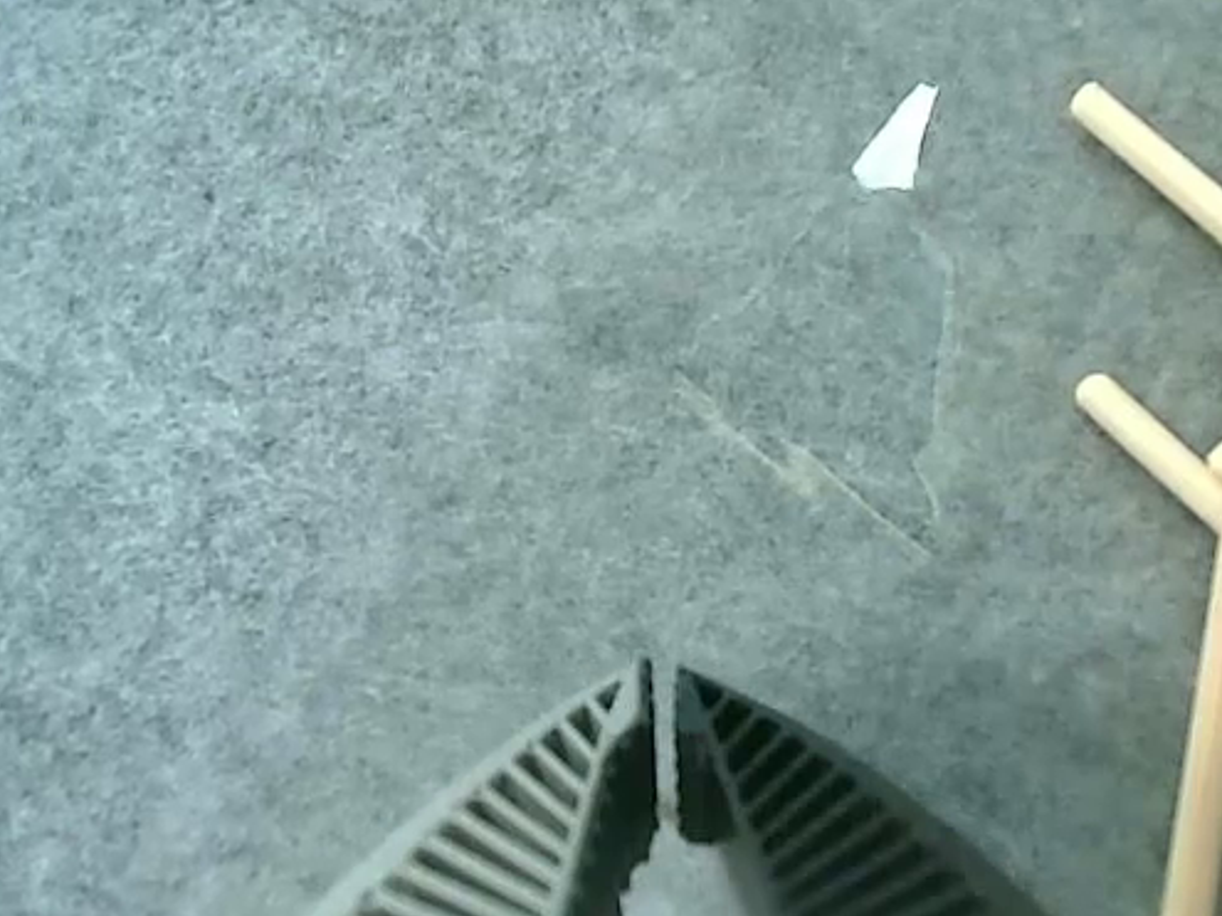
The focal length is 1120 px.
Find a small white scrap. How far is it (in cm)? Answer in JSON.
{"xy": [899, 139], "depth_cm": 15.0}
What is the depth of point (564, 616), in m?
0.147
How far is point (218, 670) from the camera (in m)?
0.152
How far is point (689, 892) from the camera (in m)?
0.130
